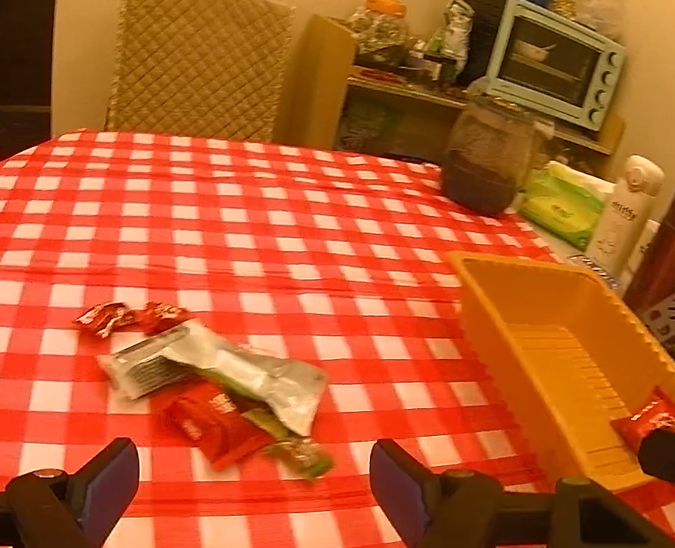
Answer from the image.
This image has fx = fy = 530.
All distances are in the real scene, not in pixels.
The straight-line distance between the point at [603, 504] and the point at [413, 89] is 1.280 m.
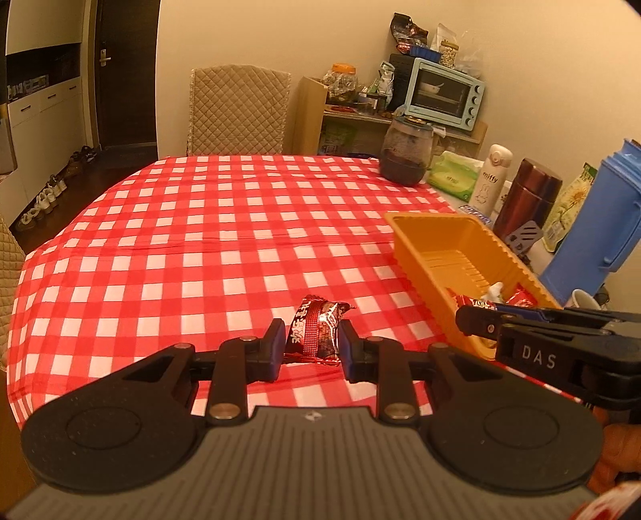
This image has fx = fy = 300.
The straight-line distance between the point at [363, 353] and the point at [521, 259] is 0.609 m.
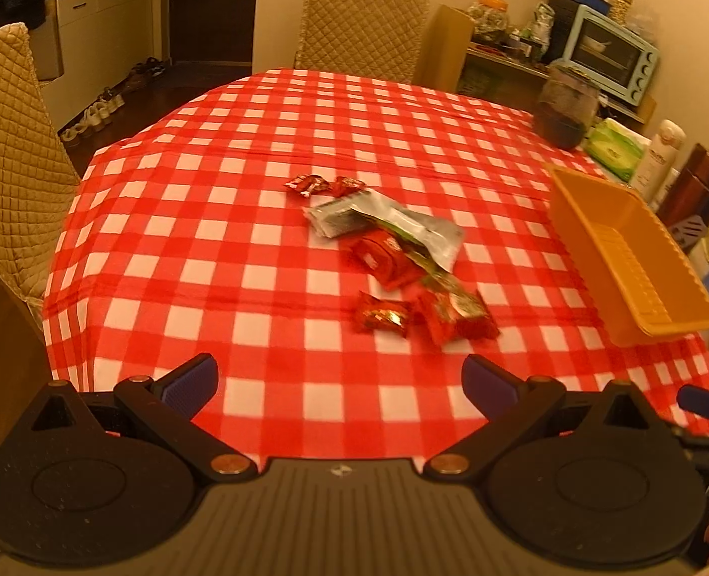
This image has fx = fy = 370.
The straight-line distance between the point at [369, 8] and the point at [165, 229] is 1.145 m.
